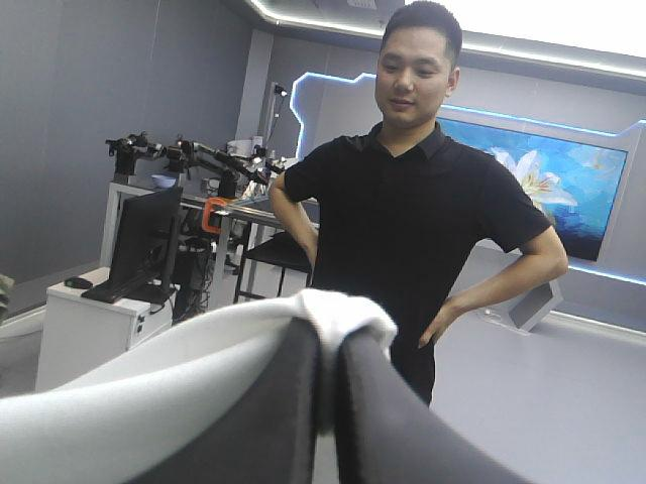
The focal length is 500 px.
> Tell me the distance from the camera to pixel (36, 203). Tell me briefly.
The photo places pixel (36, 203) at a depth of 10.2 ft.
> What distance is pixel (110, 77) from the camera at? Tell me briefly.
Pixel (110, 77) is at a depth of 11.6 ft.
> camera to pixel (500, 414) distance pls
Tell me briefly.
Pixel (500, 414) appears at a camera distance of 10.6 ft.
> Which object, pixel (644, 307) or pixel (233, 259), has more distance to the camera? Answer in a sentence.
Checking pixel (644, 307) against pixel (233, 259), the farther from the camera turns out to be pixel (644, 307).
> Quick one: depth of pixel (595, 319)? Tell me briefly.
Pixel (595, 319) is at a depth of 15.5 ft.
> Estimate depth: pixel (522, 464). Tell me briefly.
The camera sees pixel (522, 464) at a depth of 9.0 ft.
